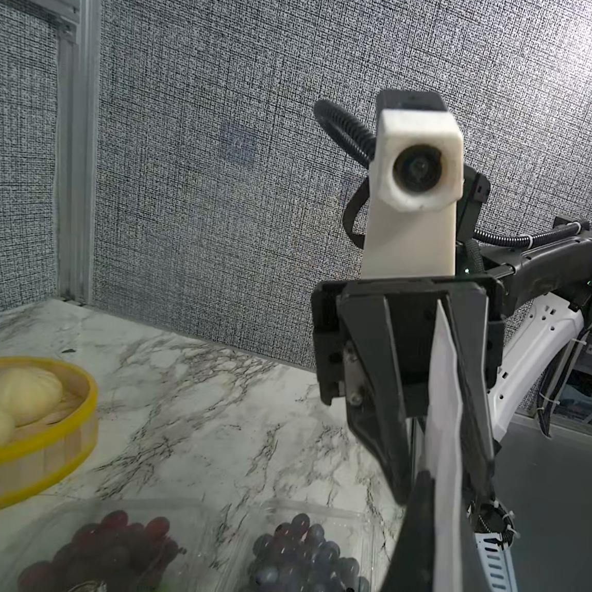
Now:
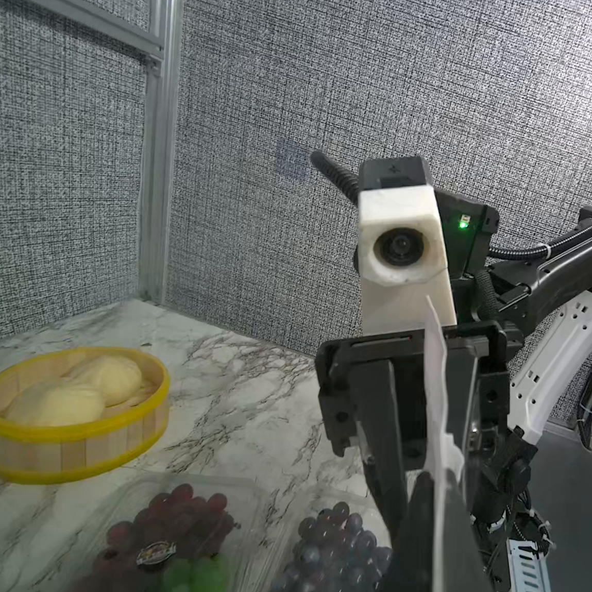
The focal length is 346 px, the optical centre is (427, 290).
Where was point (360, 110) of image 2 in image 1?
[314, 93]
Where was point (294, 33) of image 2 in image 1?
[238, 4]
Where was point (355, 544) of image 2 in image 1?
[316, 557]
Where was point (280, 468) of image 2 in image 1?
[232, 480]
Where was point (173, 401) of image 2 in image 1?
[104, 414]
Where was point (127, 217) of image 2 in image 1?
[40, 205]
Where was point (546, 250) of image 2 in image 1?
moved
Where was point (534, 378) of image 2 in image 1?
[503, 374]
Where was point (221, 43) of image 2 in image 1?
[150, 9]
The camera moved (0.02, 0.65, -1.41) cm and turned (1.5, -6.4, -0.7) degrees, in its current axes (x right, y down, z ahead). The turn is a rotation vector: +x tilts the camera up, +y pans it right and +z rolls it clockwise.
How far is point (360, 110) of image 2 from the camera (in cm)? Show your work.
Same point in image 1: (314, 93)
Lens distortion: small, but non-square pixels can throw off triangulation
Estimated depth ≈ 64.6 cm
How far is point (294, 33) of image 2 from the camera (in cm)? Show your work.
Same point in image 1: (238, 4)
Lens distortion: small, but non-square pixels can throw off triangulation
Estimated depth ≈ 62.1 cm
